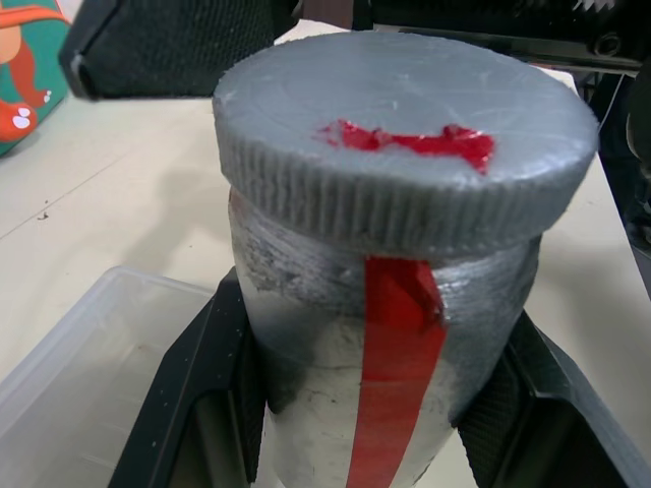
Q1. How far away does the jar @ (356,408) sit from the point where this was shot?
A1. ~61 mm.

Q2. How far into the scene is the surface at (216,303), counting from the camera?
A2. ~71 mm.

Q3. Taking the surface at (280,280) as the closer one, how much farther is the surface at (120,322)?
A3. ~156 mm.

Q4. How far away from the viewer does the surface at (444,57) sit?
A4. ~64 mm.

